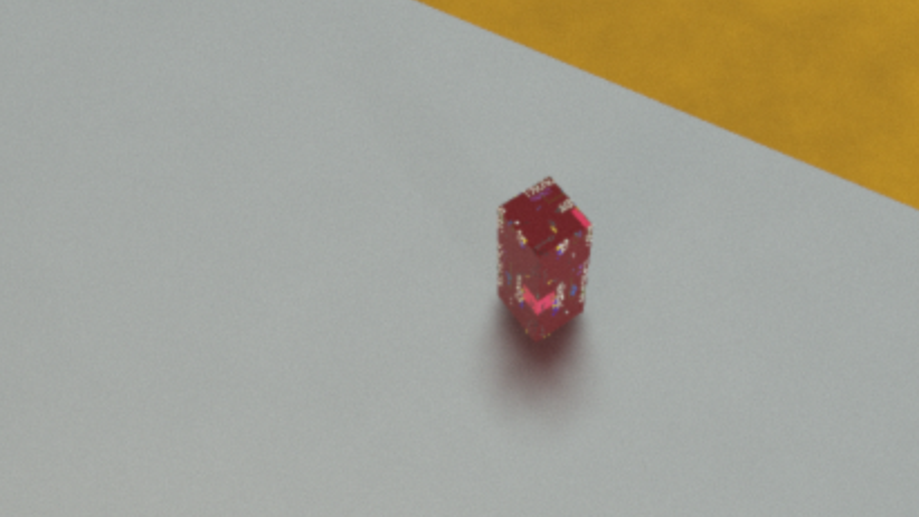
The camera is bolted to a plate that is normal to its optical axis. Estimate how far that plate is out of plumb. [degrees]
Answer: 61 degrees
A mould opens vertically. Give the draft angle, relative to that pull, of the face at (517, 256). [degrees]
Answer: 0 degrees
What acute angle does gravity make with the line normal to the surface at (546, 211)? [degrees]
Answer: 0 degrees
